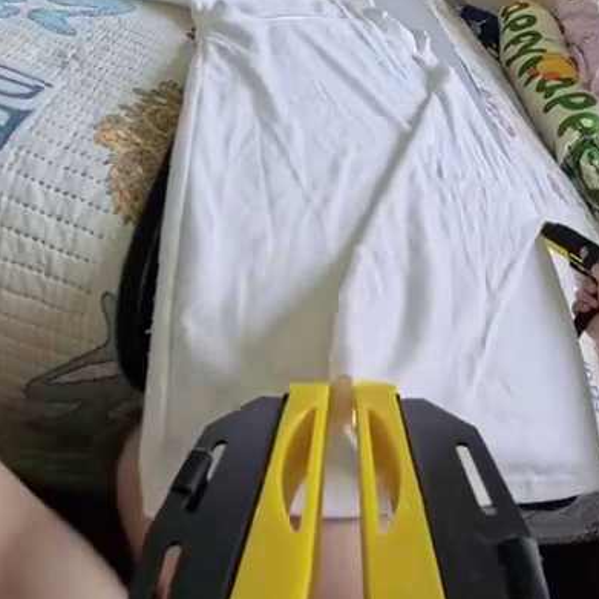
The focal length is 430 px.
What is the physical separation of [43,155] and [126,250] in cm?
8.0

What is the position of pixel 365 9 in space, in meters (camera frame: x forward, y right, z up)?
(0.650, 0.098, 0.495)

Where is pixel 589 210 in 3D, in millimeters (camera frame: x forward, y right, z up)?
(1504, 1153, 406)

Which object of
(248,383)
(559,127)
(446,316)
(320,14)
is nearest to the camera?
(248,383)

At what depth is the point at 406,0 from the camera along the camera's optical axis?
109.8cm

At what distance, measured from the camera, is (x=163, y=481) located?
0.18 metres

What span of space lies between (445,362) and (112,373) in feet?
0.81

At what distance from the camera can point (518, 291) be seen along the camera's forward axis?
0.49 metres

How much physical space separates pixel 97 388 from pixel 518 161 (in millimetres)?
972

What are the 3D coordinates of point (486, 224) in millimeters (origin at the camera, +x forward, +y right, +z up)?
(520, 235, 102)

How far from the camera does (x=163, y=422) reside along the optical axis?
0.640 feet

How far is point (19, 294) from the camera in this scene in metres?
0.22

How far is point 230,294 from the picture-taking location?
24.3 cm

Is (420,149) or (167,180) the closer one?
(167,180)

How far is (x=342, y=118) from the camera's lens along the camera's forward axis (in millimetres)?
425

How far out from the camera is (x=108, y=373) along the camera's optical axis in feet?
0.85

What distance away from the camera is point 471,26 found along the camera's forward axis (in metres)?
1.86

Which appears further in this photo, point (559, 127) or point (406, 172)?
point (559, 127)

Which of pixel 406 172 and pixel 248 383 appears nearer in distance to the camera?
pixel 248 383

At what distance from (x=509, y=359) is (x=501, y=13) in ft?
7.42

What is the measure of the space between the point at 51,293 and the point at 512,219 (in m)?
0.59

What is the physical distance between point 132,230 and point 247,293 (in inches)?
3.11

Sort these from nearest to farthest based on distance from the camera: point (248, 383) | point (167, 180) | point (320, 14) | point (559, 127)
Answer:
point (248, 383), point (167, 180), point (320, 14), point (559, 127)
